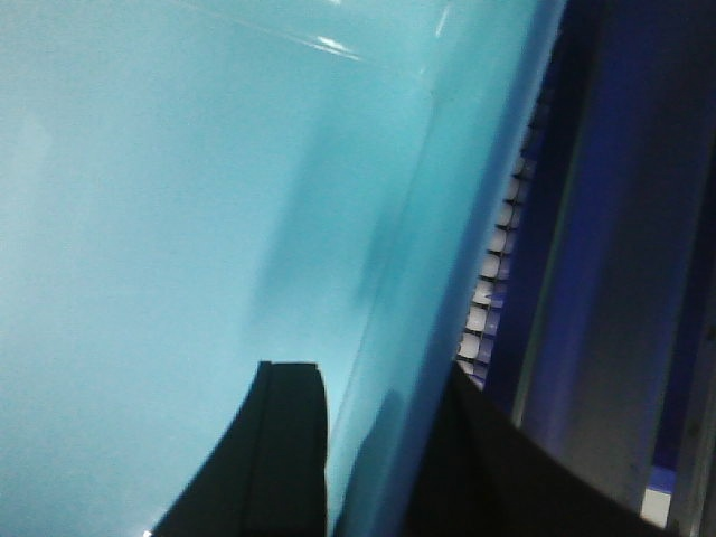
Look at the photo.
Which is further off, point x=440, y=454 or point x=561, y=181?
Point x=561, y=181
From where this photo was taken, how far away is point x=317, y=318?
About 177 millimeters
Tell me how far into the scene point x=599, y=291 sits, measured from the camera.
About 157 millimeters
